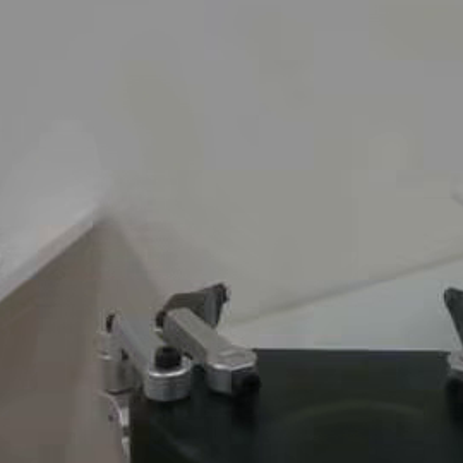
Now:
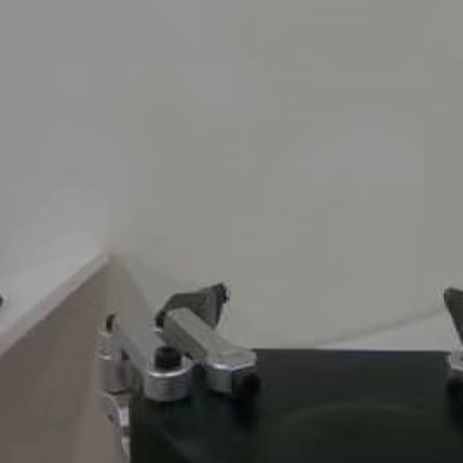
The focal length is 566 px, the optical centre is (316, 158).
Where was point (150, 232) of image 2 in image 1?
[143, 190]
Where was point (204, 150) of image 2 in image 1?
[196, 106]
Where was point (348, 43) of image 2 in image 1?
out of view
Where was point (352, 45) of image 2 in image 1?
out of view
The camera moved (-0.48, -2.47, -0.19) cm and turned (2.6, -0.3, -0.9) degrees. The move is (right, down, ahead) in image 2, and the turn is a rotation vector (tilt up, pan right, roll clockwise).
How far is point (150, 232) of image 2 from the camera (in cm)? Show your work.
In image 1: (143, 190)
Lens distortion: small
With the camera's turn undone = (143, 190) rotated by (-2.6, 0.3, 0.9) degrees = (145, 213)
Shift in y = 213 - 232 = -19 px
Pixels from centre = 213 - 158 = 55 px
Depth = (focal length * move down - pixels from centre * move ahead) / shift = (566 * (-2.47) - 55 * (-0.19)) / (-19) = (-1398.02 - (-10.45)) / (-19) = -1387.57 / (-19) = 73.0 cm
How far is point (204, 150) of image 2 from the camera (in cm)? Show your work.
In image 1: (196, 106)
Lens distortion: small
With the camera's turn undone = (196, 106) rotated by (-2.6, 0.3, 0.9) degrees = (200, 130)
Shift in y = 130 - 150 = -20 px
Pixels from centre = 130 - 158 = -28 px
Depth = (focal length * move down - pixels from centre * move ahead) / shift = (566 * (-2.47) - (-28) * (-0.19)) / (-20) = (-1398.02 - 5.32) / (-20) = -1403.34 / (-20) = 70.2 cm
